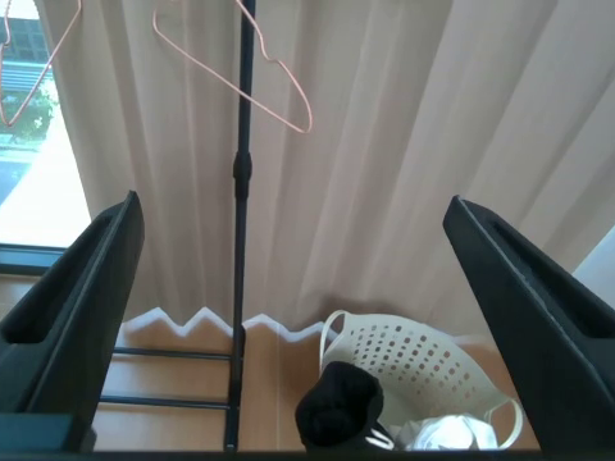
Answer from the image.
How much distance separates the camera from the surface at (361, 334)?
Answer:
Close to 1228 mm.
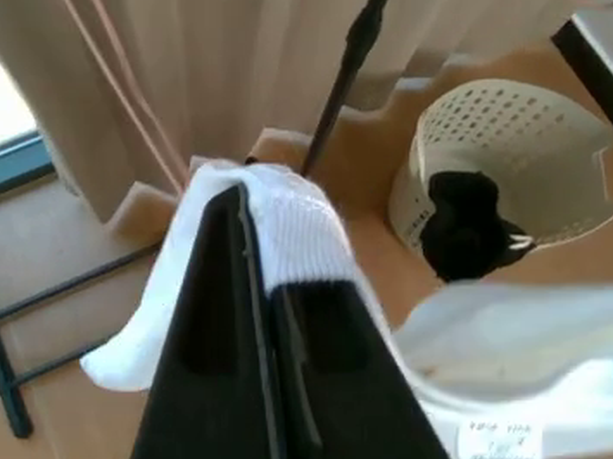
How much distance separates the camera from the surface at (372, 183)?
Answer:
Close to 1587 mm.
